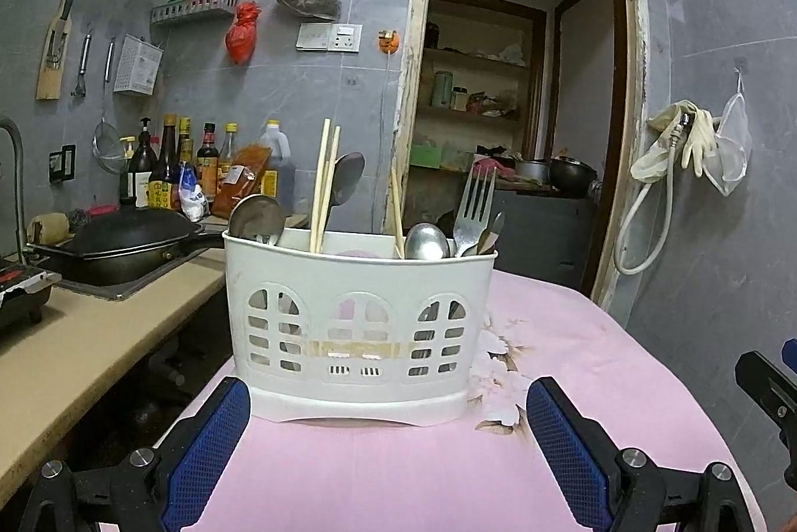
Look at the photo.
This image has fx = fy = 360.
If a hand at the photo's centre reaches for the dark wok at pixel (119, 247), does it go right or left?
left
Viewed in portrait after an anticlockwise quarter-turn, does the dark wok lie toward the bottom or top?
bottom
